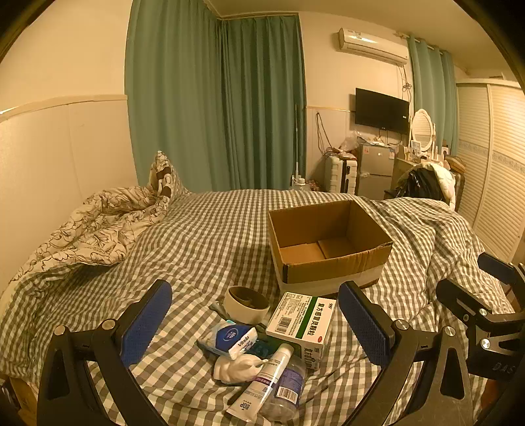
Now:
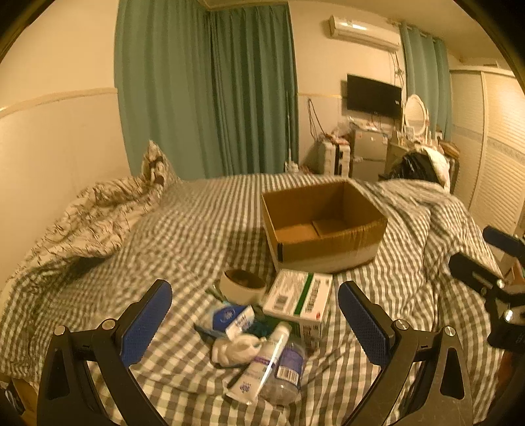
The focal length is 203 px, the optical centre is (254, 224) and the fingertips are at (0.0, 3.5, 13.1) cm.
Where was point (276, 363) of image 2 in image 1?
[277, 383]
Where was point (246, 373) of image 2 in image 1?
[246, 392]
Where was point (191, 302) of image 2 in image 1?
[194, 319]
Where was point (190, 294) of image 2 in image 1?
[194, 310]
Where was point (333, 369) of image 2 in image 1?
[332, 389]
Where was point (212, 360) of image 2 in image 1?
[214, 377]
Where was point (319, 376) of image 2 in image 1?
[318, 395]
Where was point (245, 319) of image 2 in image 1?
[248, 340]
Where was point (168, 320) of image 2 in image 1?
[171, 337]
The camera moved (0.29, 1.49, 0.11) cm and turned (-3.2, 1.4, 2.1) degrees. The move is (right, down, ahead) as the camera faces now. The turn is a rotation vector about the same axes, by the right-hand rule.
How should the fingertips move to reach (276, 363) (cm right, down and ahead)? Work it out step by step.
In image 1: (277, 383)
Lens distortion: too large to triangulate
Estimated depth ≈ 18.5 cm
Right of the camera ≈ 2.4 cm
Down from the camera ≈ 15.4 cm
From the fingertips = (right, down, depth) - fingertips = (2.4, 15.4, 18.5) - (0.0, 3.5, 13.1) = (2.4, 11.9, 5.4) cm
Would the fingertips close on that exact spot? no
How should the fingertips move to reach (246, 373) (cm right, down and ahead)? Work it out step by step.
In image 1: (246, 392)
Lens distortion: too large to triangulate
Estimated depth ≈ 17.4 cm
Right of the camera ≈ -0.9 cm
Down from the camera ≈ 16.0 cm
From the fingertips = (right, down, depth) - fingertips = (-0.9, 16.0, 17.4) - (0.0, 3.5, 13.1) = (-0.9, 12.5, 4.3) cm
Would the fingertips close on that exact spot? no
